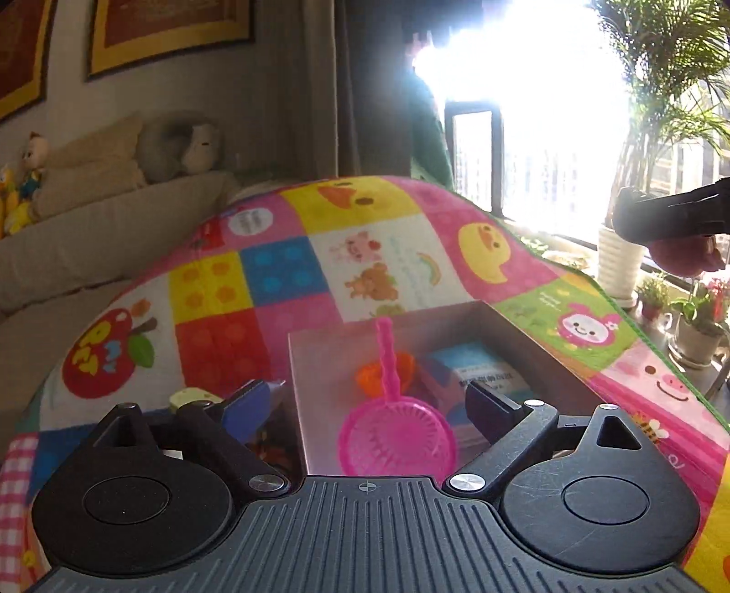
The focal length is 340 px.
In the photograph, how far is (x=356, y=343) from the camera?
31.2 centimetres

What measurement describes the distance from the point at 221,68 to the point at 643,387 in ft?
4.86

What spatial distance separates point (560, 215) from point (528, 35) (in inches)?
54.24

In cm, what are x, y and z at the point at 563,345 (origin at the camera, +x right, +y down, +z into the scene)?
(24.7, 5.6, 37.4)

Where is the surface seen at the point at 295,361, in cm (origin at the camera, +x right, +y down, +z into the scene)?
(-6.3, 5.4, 30.1)

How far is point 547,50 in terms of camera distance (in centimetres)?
163.1

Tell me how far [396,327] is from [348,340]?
0.05m

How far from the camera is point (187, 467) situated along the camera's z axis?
61mm

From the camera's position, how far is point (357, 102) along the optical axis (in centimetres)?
86.5

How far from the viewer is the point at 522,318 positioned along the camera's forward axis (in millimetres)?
439

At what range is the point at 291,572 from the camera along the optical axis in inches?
1.50

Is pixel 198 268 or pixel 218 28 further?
pixel 218 28

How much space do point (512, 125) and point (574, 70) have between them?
773 millimetres

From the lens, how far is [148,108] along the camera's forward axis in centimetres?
93.5

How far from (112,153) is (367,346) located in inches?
46.38

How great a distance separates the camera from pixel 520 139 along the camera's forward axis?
224.9cm

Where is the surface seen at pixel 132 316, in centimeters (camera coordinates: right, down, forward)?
(-28.4, 1.9, 34.5)

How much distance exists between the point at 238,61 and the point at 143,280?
3.565 feet

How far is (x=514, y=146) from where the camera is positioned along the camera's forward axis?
2.33m

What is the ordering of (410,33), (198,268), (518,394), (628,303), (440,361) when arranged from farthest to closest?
(410,33), (628,303), (198,268), (440,361), (518,394)

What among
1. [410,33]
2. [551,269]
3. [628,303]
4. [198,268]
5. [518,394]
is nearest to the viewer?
[518,394]

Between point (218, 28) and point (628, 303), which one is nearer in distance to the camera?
point (218, 28)
